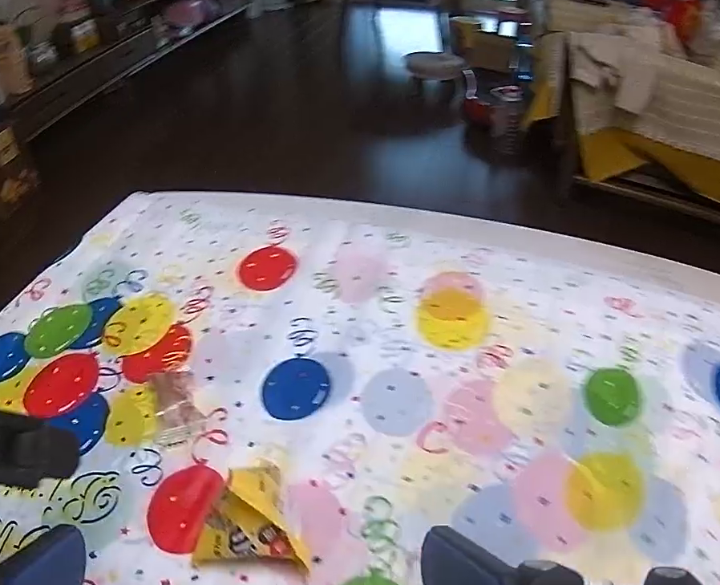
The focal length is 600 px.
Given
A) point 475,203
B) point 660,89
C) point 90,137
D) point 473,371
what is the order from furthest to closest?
point 90,137 → point 475,203 → point 660,89 → point 473,371

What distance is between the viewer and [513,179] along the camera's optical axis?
2.087 meters

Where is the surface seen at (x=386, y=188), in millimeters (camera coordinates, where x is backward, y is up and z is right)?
(-2018, 352, 94)

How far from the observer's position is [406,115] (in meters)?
2.527

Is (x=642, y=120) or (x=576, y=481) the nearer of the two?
(x=576, y=481)

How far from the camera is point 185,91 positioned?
110.76 inches

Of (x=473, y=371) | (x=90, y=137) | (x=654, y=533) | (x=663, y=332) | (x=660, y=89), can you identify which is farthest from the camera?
(x=90, y=137)

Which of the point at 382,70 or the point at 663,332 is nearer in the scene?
the point at 663,332

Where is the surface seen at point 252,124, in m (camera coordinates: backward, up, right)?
(-2.455, 0.722, -0.431)

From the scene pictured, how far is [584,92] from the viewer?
1.643 metres

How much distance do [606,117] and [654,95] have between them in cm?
17.8

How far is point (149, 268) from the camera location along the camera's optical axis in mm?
409

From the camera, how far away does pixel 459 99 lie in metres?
2.713

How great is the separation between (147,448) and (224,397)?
5.1 centimetres

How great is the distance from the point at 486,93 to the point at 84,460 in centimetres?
246.2

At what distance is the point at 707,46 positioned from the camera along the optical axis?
160.7 cm

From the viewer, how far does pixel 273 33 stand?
3.689 metres

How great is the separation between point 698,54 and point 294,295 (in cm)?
192.6

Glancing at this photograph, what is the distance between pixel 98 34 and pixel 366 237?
2.833m

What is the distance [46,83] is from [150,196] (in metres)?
2.200

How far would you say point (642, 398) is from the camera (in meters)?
0.320

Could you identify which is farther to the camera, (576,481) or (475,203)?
(475,203)

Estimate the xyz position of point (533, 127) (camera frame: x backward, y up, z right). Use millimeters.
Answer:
(-2343, 693, 726)
